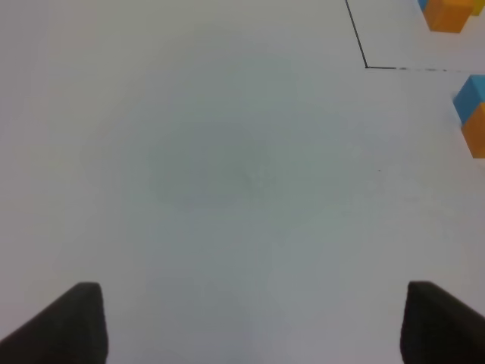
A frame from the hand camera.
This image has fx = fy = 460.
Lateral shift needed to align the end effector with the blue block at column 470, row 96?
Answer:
22.8 centimetres to the right or so.
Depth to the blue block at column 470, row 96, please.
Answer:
That's 47.4 centimetres.
